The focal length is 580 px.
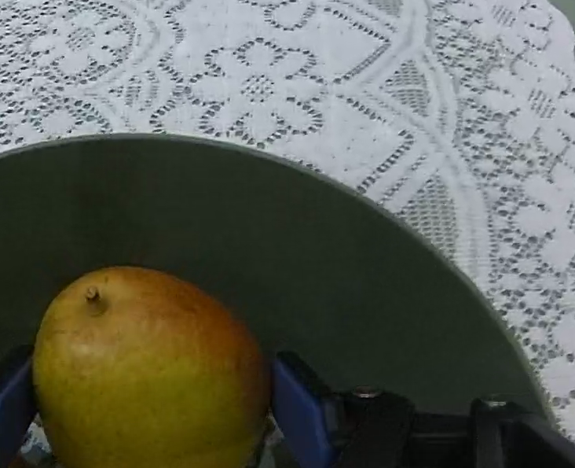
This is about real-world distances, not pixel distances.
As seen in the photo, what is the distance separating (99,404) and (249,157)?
0.065 metres

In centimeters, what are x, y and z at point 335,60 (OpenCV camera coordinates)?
(2.5, -8.2, 27.5)

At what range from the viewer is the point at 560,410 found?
19.4 centimetres

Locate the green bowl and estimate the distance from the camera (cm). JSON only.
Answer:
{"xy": [167, 205], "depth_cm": 14.8}

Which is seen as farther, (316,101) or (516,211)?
(316,101)

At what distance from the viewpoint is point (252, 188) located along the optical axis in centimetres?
14.2

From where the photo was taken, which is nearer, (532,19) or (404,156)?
(404,156)

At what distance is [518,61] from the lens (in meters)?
0.284

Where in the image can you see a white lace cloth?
(167, 32)

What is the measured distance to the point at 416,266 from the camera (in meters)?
0.131

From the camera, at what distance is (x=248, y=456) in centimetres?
13.0

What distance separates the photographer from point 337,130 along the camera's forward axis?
0.825 feet

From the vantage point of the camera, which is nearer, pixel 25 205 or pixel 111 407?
pixel 111 407

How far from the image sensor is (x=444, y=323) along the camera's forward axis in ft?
0.428

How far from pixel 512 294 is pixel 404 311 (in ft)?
0.324

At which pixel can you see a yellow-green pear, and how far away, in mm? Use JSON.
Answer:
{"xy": [151, 386], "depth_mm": 113}

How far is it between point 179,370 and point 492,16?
0.276 metres

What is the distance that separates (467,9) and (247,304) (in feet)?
0.757

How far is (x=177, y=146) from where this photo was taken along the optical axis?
0.138 m

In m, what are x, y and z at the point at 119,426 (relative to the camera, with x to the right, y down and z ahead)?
(-0.033, 0.039, 0.111)
